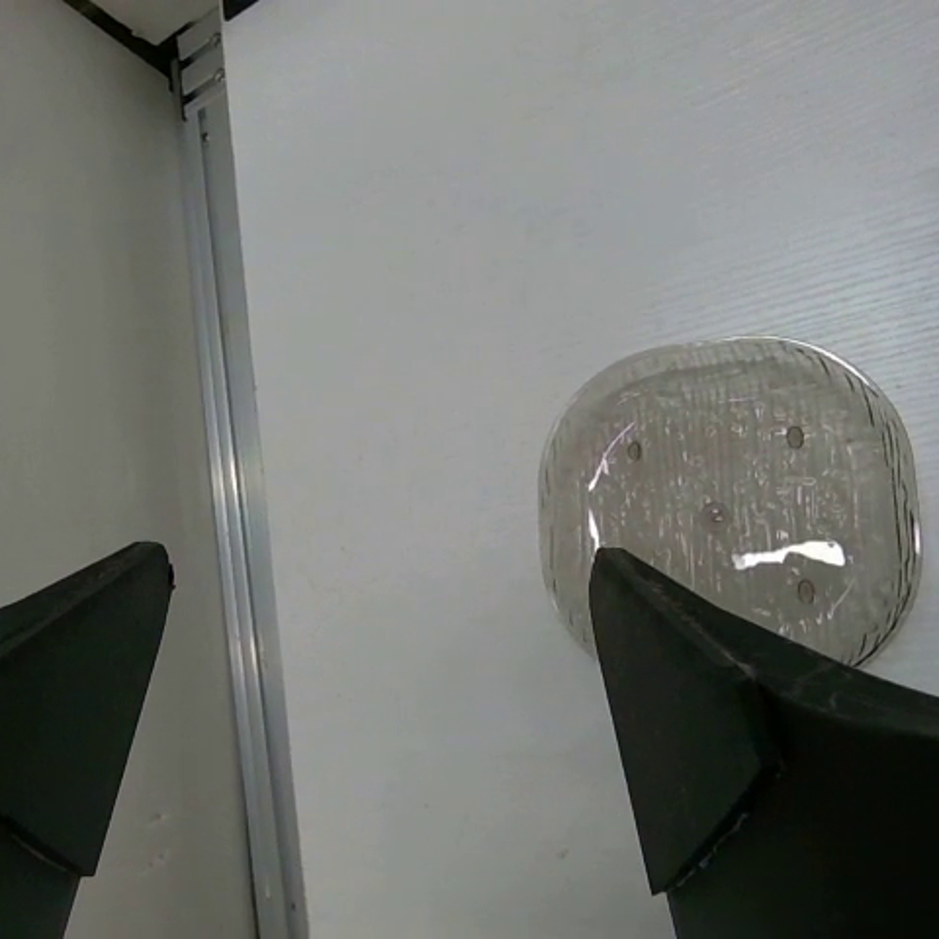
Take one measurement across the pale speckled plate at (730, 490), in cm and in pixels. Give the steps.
Real span: about 15.2 cm
Edges: (538, 488), (919, 505)
Apparent span = sqrt((919 - 538)^2 + (505 - 488)^2) = 381 px
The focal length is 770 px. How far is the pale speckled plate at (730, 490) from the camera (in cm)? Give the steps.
Distance = focal length * real span / apparent span = 770 * 15.2 / 381 = 30.7 cm
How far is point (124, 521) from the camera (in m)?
0.474
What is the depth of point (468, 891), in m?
0.370
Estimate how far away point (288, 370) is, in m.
0.459
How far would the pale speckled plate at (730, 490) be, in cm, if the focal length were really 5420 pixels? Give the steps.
Distance = focal length * real span / apparent span = 5420 * 15.2 / 381 = 216.2 cm
